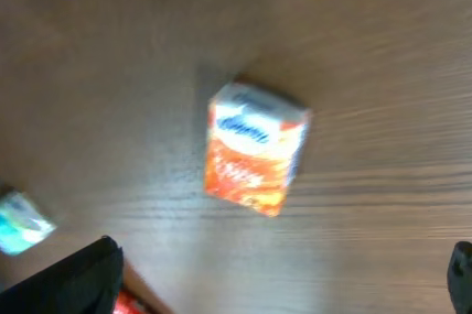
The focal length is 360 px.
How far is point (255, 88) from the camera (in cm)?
22.0
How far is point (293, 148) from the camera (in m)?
0.208
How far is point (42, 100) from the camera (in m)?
0.302
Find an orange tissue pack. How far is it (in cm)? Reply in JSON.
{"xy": [258, 122], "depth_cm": 20.0}
